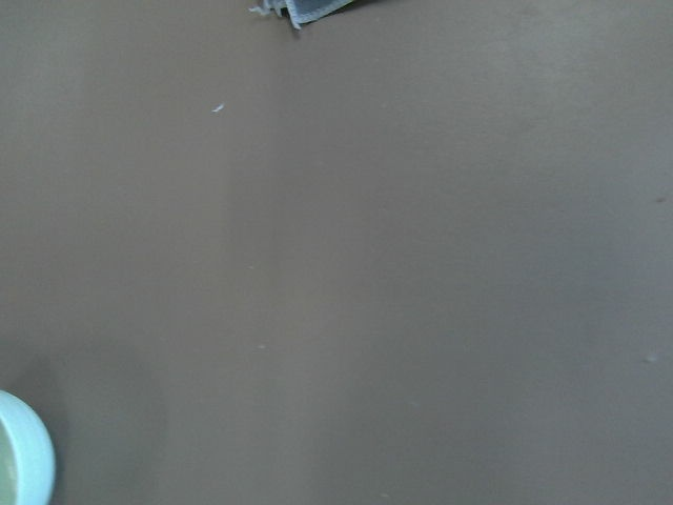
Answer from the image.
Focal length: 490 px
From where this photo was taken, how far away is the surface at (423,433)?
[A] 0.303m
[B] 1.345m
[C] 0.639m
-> [A] 0.303m
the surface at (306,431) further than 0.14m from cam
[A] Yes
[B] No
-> [A] Yes
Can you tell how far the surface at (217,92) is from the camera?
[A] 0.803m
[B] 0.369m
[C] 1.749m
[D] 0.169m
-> [B] 0.369m
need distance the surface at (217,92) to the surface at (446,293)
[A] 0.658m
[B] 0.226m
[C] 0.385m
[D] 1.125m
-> [B] 0.226m
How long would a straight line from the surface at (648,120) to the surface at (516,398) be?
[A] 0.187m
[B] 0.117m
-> [A] 0.187m
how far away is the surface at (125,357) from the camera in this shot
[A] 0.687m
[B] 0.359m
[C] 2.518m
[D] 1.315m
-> [B] 0.359m
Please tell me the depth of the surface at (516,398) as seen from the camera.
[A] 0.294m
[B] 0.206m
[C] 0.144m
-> [A] 0.294m
